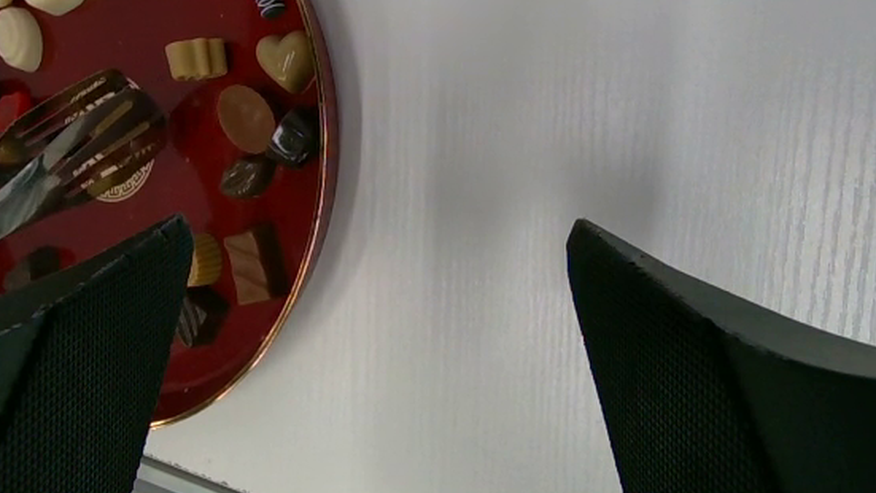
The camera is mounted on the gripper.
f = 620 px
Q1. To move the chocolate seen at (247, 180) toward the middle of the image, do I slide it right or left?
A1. right

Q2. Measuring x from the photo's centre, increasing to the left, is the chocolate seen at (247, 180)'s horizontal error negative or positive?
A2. positive

